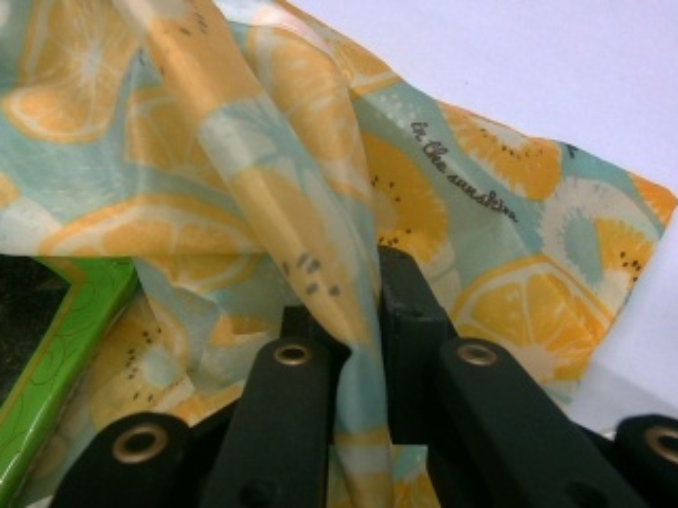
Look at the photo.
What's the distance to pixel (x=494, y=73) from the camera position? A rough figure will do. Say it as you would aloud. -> Seven inches
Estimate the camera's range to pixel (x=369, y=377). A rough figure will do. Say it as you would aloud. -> Three inches
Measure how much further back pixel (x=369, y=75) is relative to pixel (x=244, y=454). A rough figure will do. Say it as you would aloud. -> Three inches
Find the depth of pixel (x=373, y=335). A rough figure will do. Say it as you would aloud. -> Three inches
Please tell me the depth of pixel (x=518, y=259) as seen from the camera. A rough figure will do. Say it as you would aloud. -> Five inches
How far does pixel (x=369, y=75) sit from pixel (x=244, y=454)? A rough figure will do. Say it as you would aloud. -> Four inches
